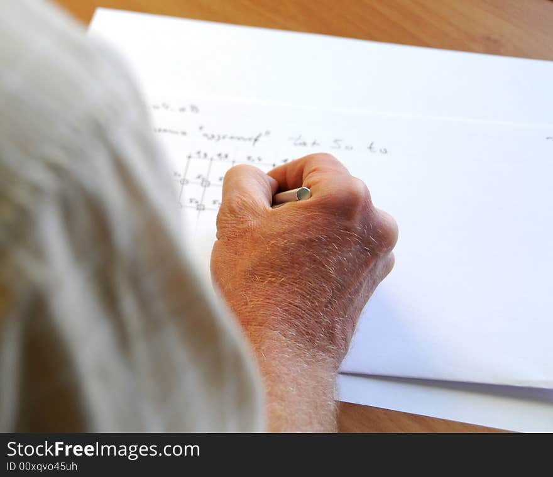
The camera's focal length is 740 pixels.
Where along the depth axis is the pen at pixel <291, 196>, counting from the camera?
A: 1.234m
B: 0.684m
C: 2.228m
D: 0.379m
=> D
